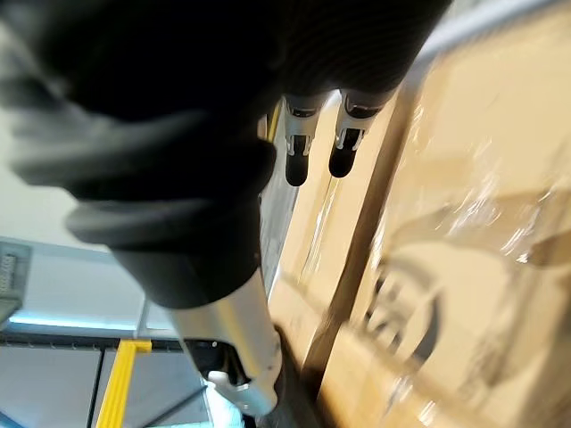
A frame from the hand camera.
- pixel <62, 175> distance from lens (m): 0.050
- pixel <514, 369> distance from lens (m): 0.146
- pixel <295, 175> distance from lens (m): 0.180
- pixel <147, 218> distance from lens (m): 0.056
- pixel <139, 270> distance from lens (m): 0.065
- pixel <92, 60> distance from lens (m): 0.038
